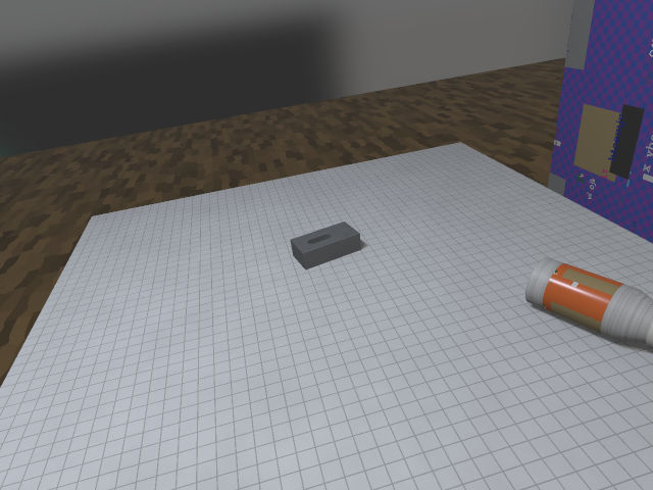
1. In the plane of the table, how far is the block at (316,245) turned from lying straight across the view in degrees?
26 degrees
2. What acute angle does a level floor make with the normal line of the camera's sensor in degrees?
30 degrees
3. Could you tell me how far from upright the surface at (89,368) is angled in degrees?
90 degrees
